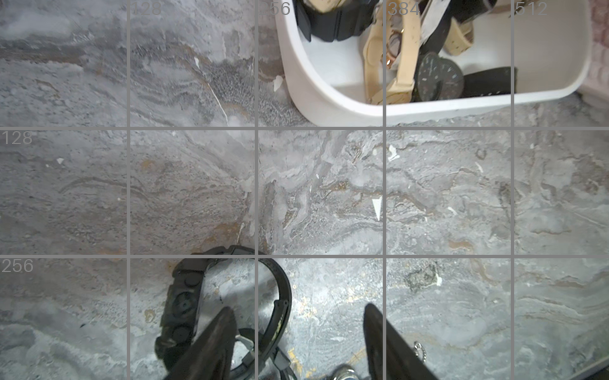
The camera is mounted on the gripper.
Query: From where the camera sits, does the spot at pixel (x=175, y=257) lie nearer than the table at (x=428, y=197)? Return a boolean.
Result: true
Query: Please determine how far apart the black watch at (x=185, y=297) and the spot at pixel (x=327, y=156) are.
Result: 13.4 centimeters
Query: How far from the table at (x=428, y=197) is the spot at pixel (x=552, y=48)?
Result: 14.7 centimeters
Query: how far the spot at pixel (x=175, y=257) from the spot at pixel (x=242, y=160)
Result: 8.1 centimeters
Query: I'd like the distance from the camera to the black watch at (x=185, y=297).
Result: 11.2 centimeters
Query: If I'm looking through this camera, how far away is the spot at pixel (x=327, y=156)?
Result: 18.0 centimeters
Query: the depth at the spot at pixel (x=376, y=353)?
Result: 7.9 centimeters
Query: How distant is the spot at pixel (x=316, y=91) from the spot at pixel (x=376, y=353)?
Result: 11.4 centimeters
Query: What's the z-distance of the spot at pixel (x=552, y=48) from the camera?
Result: 17.6 centimeters
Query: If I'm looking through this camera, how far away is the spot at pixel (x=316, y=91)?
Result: 11.4 centimeters
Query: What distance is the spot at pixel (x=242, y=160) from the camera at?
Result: 16.5 centimeters
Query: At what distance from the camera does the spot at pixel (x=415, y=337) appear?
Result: 19.4 centimeters
